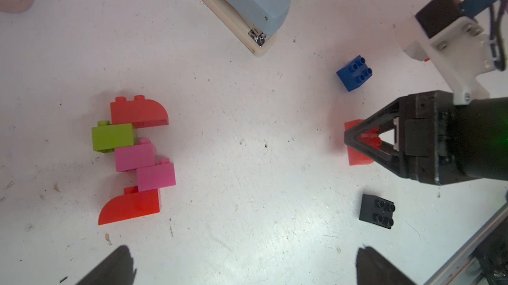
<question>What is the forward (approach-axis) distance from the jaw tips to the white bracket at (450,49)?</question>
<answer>5.7 inches.</answer>
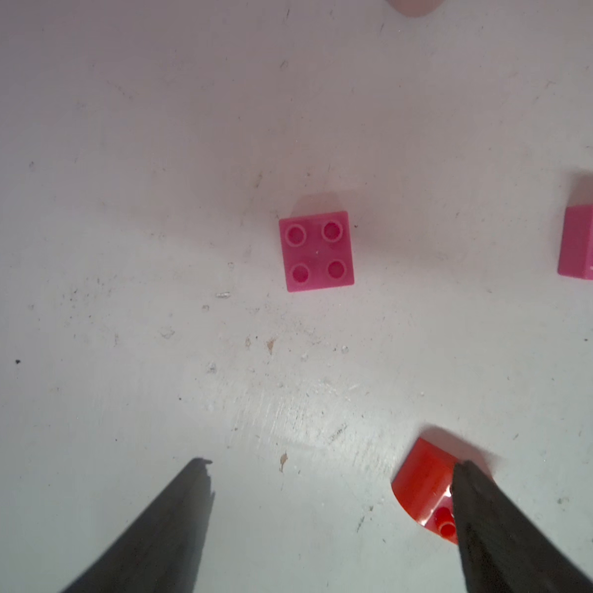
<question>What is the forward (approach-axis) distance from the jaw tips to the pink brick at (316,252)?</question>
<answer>3.1 inches.</answer>
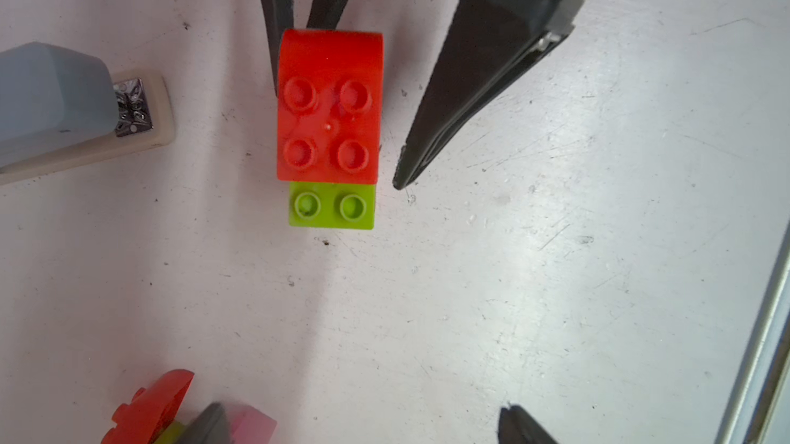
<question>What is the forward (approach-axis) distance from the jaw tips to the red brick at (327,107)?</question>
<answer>2.4 inches.</answer>
